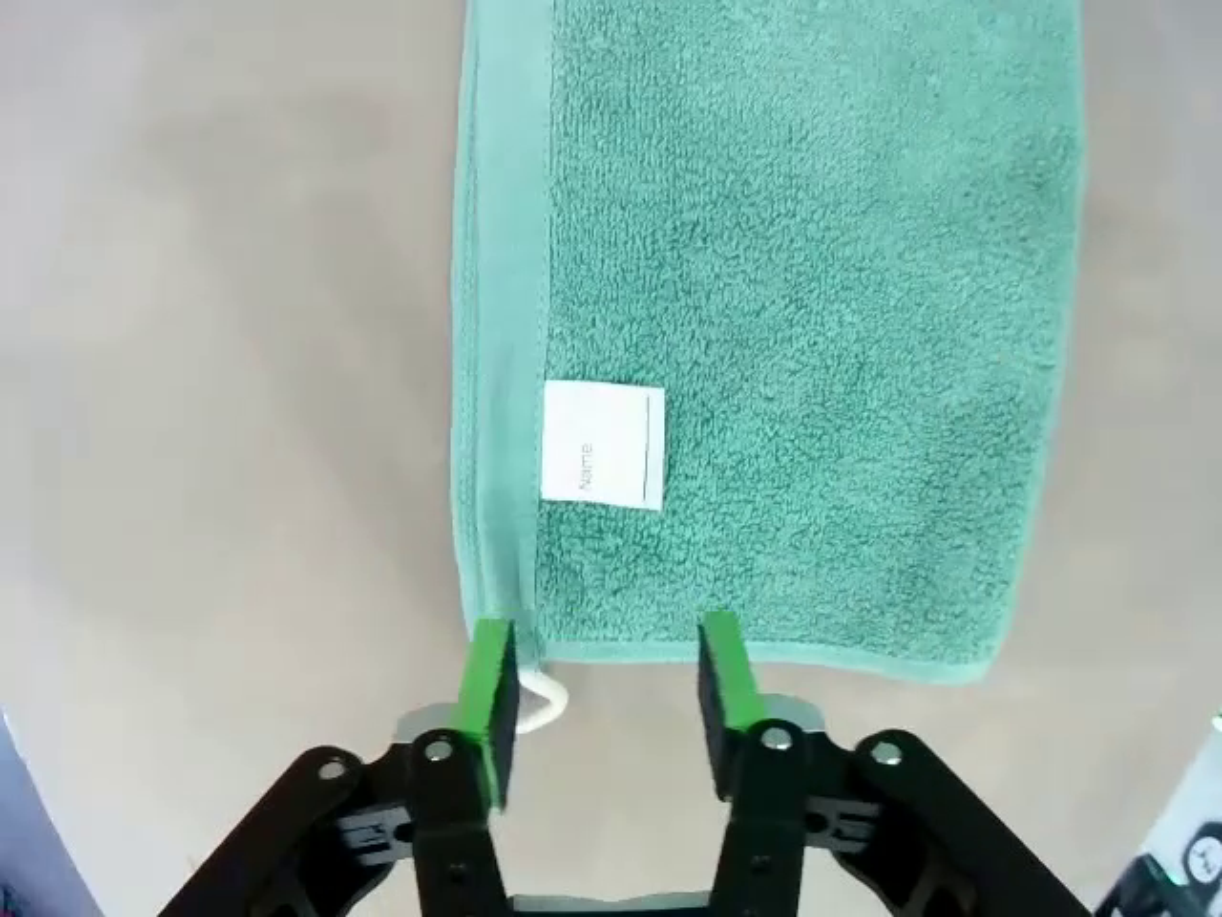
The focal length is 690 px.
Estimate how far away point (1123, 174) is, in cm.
15.8
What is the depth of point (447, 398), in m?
0.18
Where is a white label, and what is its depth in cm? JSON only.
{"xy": [602, 446], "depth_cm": 18.2}
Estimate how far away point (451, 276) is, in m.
0.17
